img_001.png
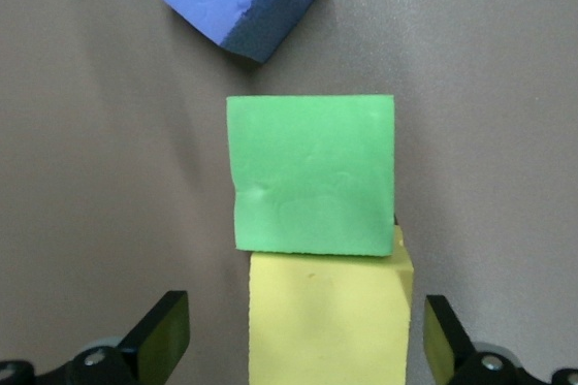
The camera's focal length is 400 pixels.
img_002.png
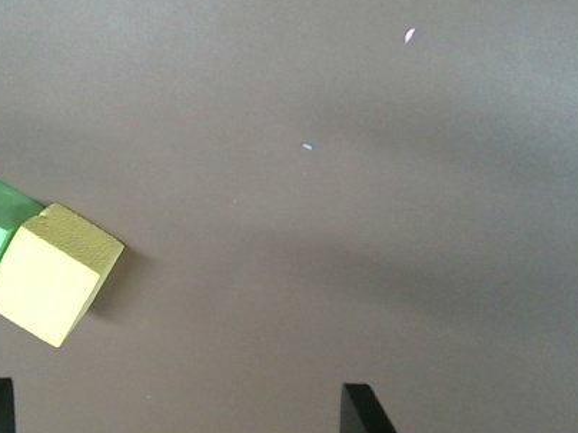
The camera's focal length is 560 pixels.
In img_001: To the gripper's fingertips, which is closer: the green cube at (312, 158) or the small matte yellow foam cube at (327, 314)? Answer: the small matte yellow foam cube
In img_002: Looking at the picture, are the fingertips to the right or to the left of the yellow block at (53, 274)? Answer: right
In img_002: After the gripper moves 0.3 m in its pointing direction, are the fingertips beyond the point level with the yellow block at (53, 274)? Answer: yes
